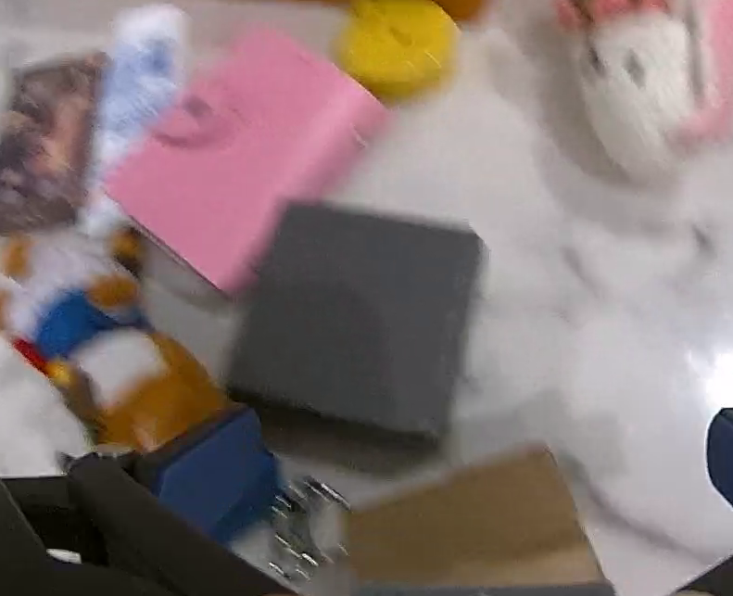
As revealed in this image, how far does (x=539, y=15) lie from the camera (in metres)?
0.303

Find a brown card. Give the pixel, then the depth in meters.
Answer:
(472, 522), 0.165 meters

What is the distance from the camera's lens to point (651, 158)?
0.227 meters

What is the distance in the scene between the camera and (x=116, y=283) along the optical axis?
0.725ft

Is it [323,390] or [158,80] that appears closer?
[323,390]

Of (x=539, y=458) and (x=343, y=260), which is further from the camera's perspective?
(x=343, y=260)

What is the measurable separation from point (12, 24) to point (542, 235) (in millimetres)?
352

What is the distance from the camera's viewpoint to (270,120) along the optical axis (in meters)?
0.272

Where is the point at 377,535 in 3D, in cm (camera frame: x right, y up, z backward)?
(0.1, -6.0, -16.9)

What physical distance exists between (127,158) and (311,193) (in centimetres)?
7.9

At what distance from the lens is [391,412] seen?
210mm

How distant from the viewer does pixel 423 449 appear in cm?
23.2

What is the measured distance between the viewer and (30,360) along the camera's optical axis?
0.745 feet

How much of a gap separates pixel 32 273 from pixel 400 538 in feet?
0.520

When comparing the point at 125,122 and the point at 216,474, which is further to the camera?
the point at 125,122

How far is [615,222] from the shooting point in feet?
0.837

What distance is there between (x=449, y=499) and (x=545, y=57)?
20.9cm

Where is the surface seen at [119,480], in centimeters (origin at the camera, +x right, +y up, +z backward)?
(-3.4, -2.5, -8.8)

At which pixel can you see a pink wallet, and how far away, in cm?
(240, 150), 27.0 cm
